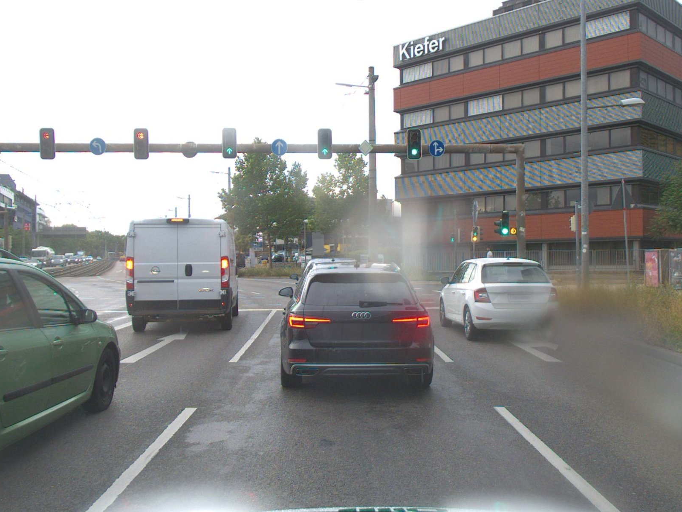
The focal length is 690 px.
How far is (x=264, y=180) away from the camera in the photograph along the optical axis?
55.8 metres

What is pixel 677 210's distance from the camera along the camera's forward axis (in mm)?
45016

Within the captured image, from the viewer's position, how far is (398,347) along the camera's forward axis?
7.31 meters

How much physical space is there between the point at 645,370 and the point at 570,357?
4.18 feet

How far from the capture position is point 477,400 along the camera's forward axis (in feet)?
24.1

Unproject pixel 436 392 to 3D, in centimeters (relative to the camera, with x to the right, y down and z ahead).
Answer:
(106, 145, 764)

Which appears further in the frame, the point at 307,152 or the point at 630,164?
the point at 630,164

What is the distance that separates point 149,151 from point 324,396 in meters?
19.2

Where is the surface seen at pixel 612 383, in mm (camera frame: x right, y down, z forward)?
(3272, 1461, 8219)

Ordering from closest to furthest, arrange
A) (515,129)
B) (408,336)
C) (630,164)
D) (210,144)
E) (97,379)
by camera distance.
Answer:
(97,379)
(408,336)
(210,144)
(630,164)
(515,129)

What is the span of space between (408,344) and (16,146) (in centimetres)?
2186

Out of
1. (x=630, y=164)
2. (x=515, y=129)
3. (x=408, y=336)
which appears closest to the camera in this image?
(x=408, y=336)

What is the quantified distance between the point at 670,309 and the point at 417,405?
6.96 meters

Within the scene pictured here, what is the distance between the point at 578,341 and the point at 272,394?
6829 millimetres

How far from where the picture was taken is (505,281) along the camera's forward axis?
1211cm

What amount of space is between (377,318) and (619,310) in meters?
7.78

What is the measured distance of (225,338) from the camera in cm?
1302

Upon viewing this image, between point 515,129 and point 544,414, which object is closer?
point 544,414

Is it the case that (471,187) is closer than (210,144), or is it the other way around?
(210,144)

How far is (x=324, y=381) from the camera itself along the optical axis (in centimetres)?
727

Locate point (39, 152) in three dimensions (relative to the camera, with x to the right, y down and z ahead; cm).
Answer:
(-1081, -352, 2488)

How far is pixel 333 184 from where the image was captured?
1963 inches

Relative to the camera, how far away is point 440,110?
61.4 m
